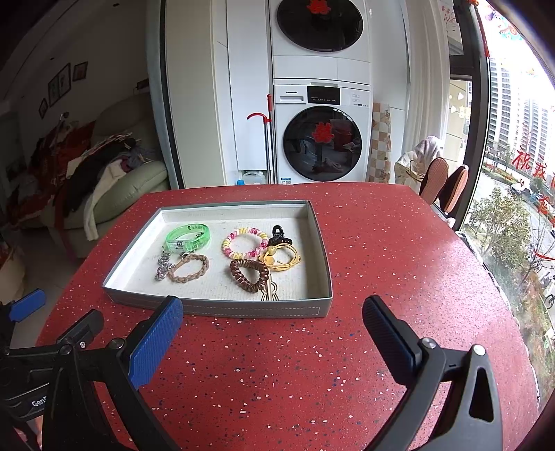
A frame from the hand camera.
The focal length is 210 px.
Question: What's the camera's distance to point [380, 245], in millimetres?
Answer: About 312 millimetres.

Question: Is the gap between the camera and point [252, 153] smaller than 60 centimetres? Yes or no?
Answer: No.

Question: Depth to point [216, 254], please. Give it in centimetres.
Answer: About 30.9 centimetres.

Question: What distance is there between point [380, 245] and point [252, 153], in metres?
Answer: About 1.188 metres.

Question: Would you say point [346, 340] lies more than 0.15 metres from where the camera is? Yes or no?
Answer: Yes.

